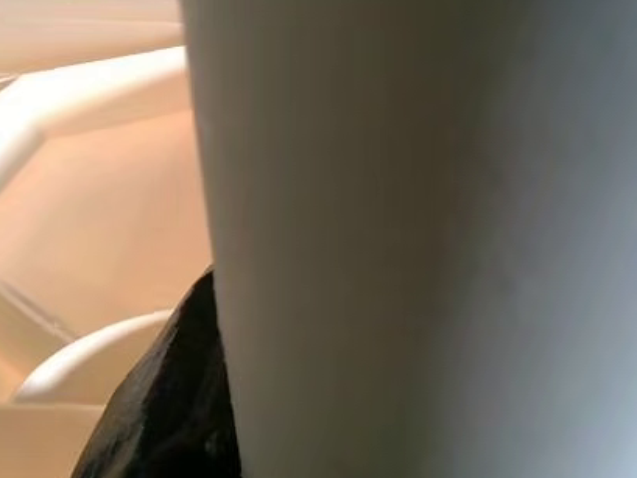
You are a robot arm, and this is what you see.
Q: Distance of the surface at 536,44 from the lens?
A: 4.1 cm.
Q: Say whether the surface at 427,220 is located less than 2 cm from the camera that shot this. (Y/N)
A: N.
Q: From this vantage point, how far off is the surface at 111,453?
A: 6.2 cm.
